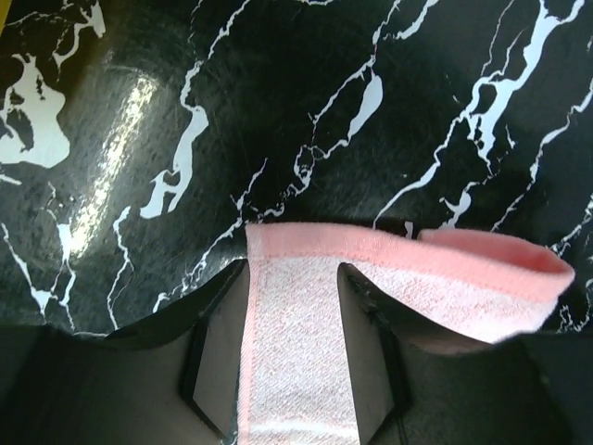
Q: Hey, which is nearer the camera, the spot at pixel x=44, y=235 or the spot at pixel x=442, y=349?
A: The spot at pixel x=442, y=349.
Q: distance from camera to the spot at pixel x=334, y=315? Use centimetres.
A: About 18 centimetres.
Q: So how far away from us is the spot at pixel x=217, y=78 in this picture? Use centimetres.
A: About 14 centimetres.
Q: Is the spot at pixel x=253, y=211 in excess of 8 centimetres from the lens? (yes/no)
A: Yes.
Q: Which is the more distant of the spot at pixel x=33, y=111 and the spot at pixel x=361, y=306?
A: The spot at pixel x=33, y=111.
Q: Can you estimate how far the spot at pixel x=33, y=111 is from the spot at pixel x=361, y=306? Use centimetres.
A: About 14 centimetres.
Q: Quick check: how far is the spot at pixel x=334, y=315 from the spot at pixel x=253, y=211? Use centimetres.
A: About 7 centimetres.
